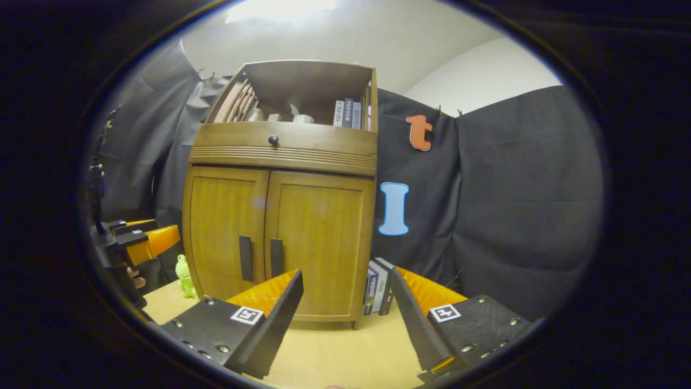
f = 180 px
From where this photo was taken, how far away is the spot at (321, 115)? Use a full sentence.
The spot at (321, 115) sits 80.2 centimeters from the camera.

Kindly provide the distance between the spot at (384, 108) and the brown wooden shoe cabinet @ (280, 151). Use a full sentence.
The direct distance between the spot at (384, 108) and the brown wooden shoe cabinet @ (280, 151) works out to 84.6 centimeters.

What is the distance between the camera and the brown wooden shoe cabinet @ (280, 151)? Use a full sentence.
The distance between the lens and the brown wooden shoe cabinet @ (280, 151) is 40.9 centimeters.

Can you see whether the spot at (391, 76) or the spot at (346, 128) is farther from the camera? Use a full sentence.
Between the spot at (391, 76) and the spot at (346, 128), the one lying at greater depth is the spot at (391, 76).

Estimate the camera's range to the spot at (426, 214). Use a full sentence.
From the viewpoint of this photo, the spot at (426, 214) is 89.9 centimeters away.

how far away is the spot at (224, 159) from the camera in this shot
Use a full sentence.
The spot at (224, 159) is at a depth of 36.8 centimeters.

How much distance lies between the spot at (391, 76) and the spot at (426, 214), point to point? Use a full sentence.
The spot at (391, 76) and the spot at (426, 214) are 229.8 centimeters apart.

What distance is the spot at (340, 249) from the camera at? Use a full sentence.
The distance between the lens and the spot at (340, 249) is 42.9 centimeters.

